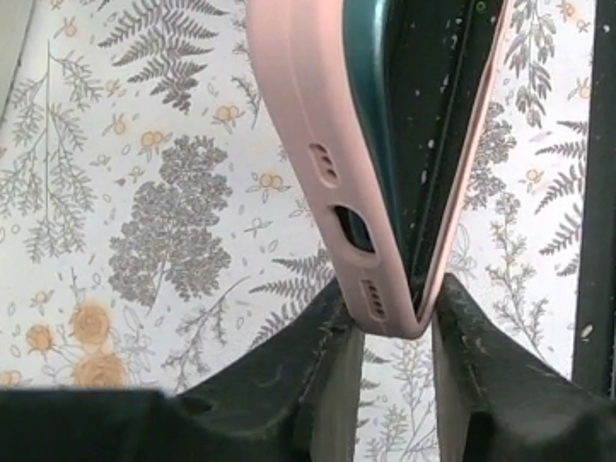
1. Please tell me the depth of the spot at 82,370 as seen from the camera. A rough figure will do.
0.51 m from the camera.
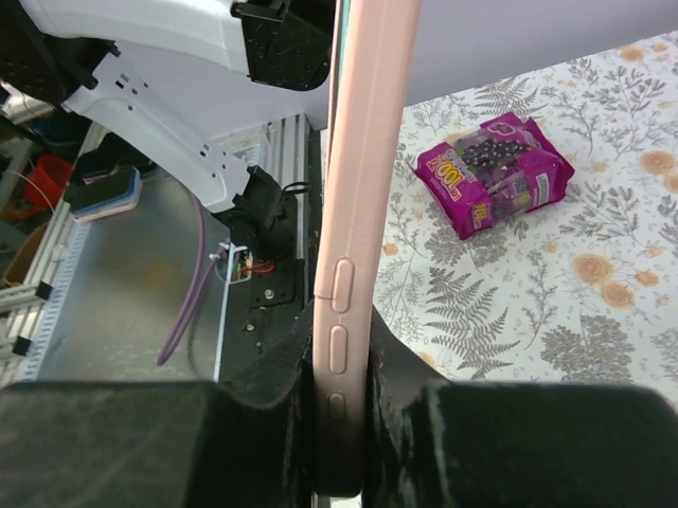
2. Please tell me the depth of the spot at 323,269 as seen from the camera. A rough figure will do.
0.08 m from the camera.
